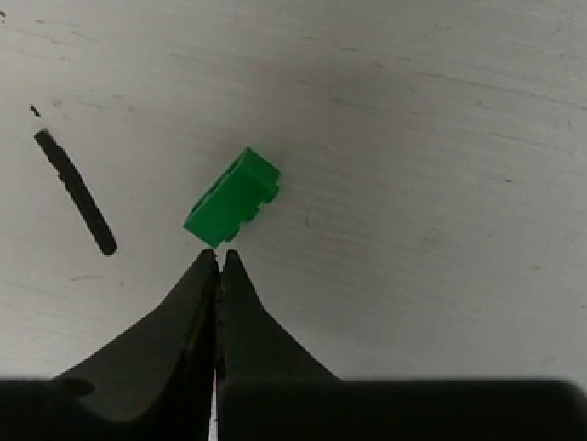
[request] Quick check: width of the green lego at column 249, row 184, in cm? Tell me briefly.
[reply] Edge to edge, the green lego at column 249, row 184 spans 1.2 cm.
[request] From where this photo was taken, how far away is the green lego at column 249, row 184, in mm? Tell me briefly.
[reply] Measured from the camera, the green lego at column 249, row 184 is 147 mm away.
